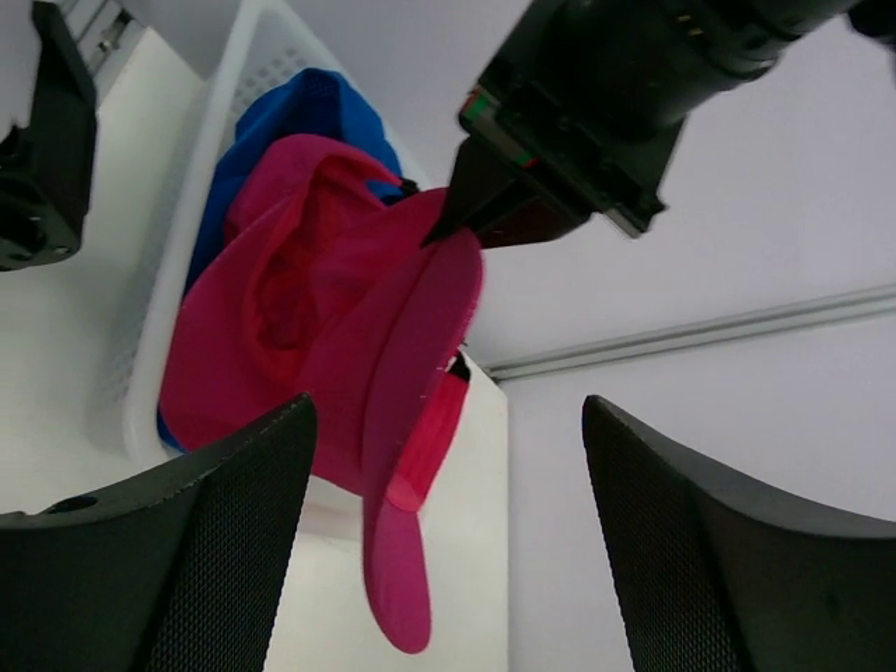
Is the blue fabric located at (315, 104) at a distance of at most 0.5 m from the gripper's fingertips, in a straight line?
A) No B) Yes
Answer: B) Yes
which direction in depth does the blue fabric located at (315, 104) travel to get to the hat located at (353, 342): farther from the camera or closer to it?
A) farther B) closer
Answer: B) closer
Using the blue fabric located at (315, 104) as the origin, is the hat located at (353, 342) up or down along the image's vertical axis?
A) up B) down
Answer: B) down
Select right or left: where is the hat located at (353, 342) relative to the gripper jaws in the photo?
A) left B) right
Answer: A) left
